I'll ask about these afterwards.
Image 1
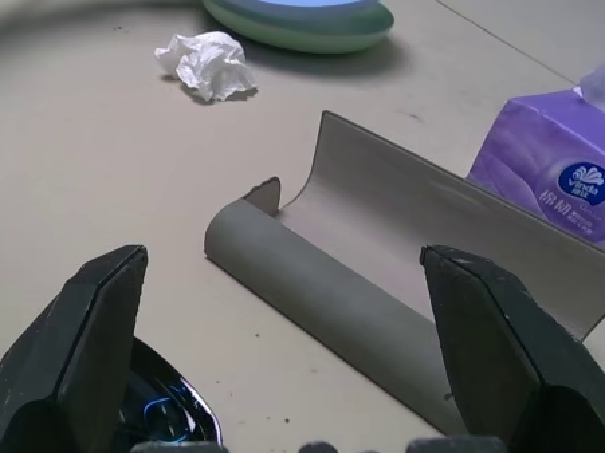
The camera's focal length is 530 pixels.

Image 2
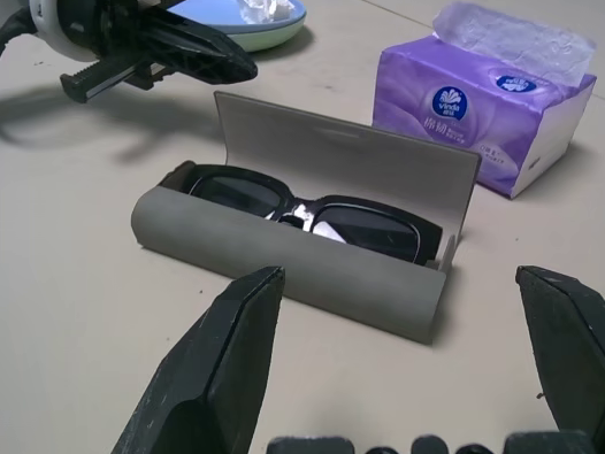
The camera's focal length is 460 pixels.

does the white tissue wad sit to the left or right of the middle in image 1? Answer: left
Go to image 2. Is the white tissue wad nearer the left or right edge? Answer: right
